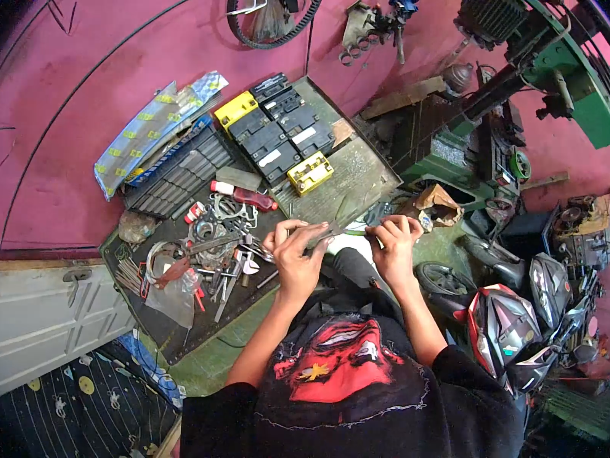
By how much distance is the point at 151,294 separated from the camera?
640mm

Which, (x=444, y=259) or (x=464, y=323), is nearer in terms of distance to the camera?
(x=464, y=323)

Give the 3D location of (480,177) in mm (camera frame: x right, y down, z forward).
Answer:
(881, -264, 925)

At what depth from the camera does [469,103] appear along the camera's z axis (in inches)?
31.24

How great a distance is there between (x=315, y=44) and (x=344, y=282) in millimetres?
715

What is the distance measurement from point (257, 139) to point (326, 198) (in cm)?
26.3

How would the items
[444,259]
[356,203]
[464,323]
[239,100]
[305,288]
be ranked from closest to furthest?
[305,288] < [239,100] < [356,203] < [464,323] < [444,259]

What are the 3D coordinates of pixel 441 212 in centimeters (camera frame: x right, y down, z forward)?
(77.1, -9.6, 117.0)

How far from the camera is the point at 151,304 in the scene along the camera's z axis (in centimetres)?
63.3

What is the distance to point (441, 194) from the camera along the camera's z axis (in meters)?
1.014

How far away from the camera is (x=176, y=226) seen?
0.656 meters

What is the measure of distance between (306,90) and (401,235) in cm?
60.6

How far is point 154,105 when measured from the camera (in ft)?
1.245

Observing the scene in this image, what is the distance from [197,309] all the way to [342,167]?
62.3 cm

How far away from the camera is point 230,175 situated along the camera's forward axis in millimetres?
649

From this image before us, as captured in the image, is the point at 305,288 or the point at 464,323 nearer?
the point at 305,288

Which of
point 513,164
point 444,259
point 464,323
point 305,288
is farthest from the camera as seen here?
point 444,259

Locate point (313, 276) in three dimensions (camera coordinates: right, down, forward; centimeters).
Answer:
(1.3, 7.6, 37.4)

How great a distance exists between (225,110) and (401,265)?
1.906 feet

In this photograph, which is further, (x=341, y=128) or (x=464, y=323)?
(x=464, y=323)

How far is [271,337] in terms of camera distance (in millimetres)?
380

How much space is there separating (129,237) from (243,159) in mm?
449

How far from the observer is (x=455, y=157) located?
93.0 cm
